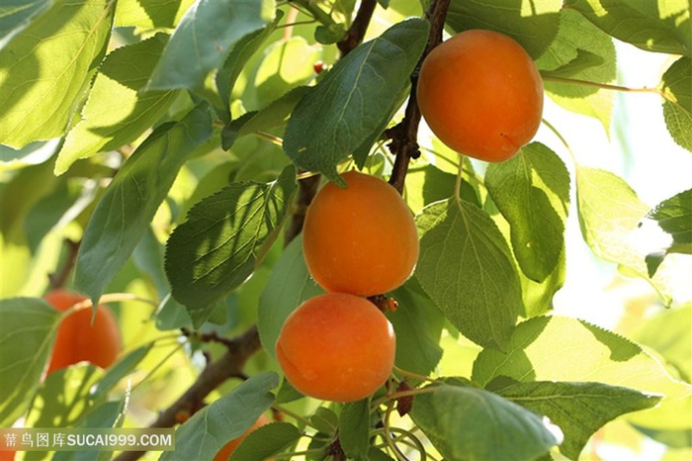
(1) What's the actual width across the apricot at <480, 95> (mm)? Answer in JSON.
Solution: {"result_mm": 45}
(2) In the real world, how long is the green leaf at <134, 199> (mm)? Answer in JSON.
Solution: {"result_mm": 83}
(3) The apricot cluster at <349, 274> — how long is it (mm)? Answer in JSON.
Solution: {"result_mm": 81}
